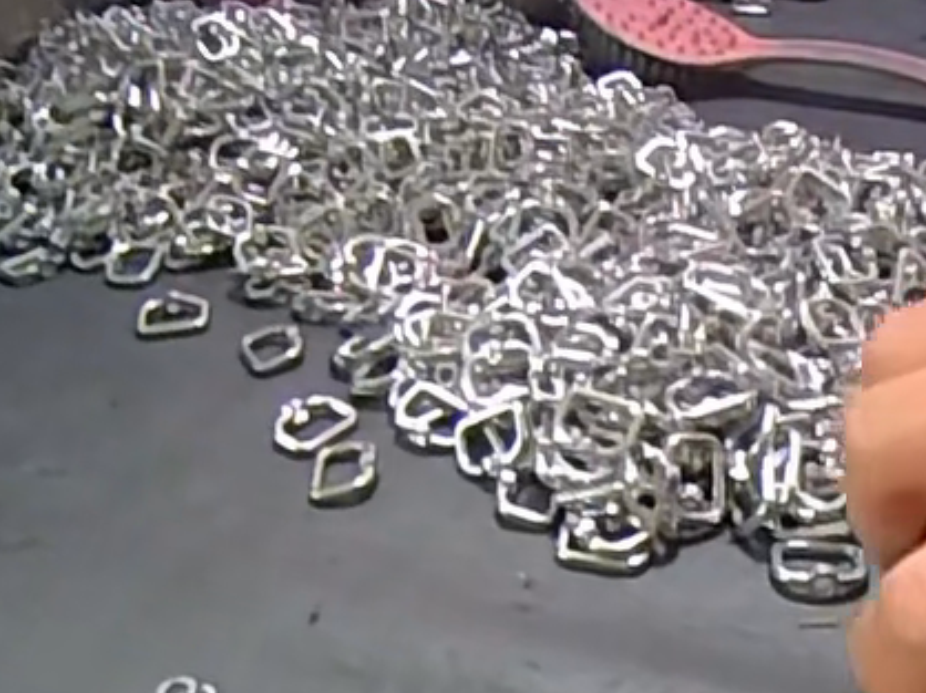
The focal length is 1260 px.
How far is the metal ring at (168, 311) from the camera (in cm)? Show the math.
Endpoints: (136, 318), (210, 308)
Physical span ≈ 2.4 cm
Span in pixels = √((210 - 136)² + (318 - 308)²) = 75 px
Depth = focal length · physical span / span in pixels = 1260 · 2.4 / 75 = 40.3 cm
